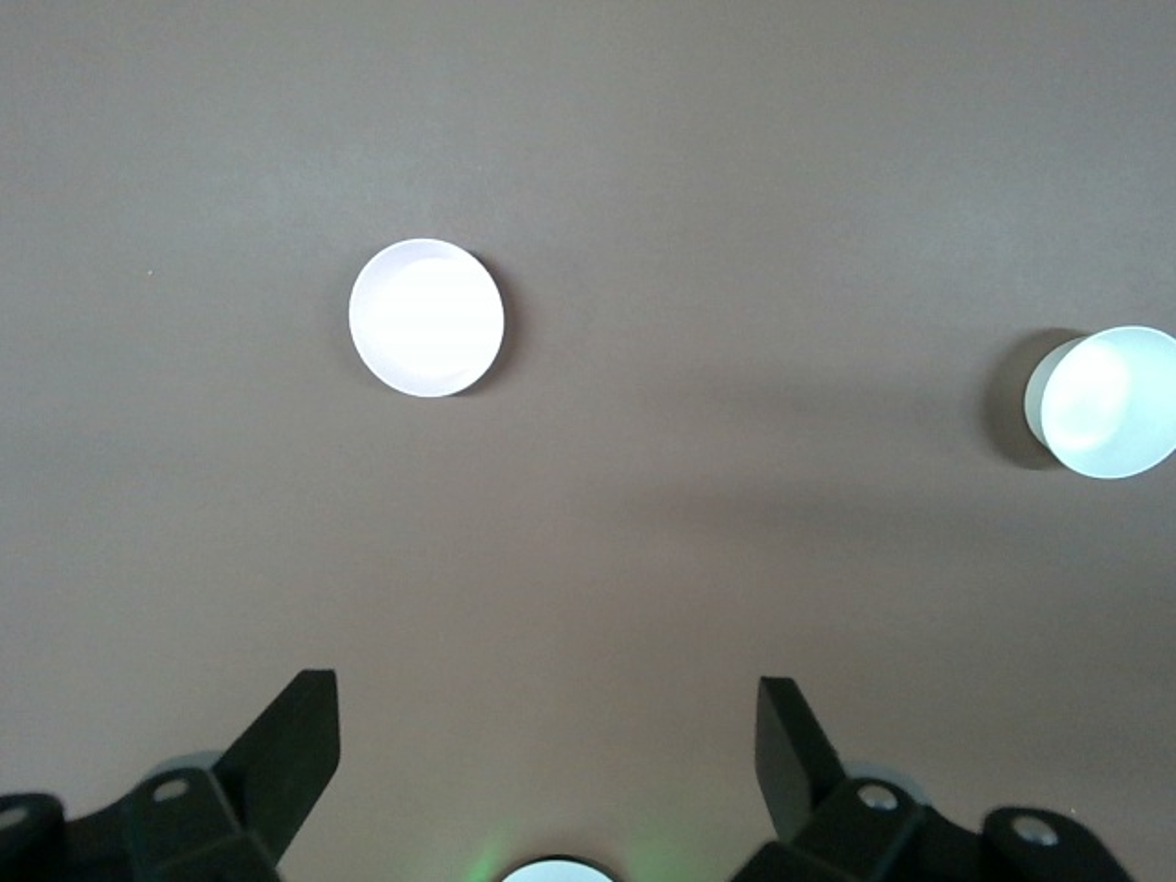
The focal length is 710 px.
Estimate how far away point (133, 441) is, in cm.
61.9
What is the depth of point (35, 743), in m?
0.685
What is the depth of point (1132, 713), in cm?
64.6
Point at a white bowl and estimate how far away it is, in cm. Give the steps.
Position in the image: (427, 304)
Endpoints: (427, 239), (427, 395)
Size in the image = 395 − 239 = 156 px
Actual size ≈ 12.2 cm
Distance from the camera = focal length × actual size / size in the image = 710 × 12.2 / 156 = 55.5 cm
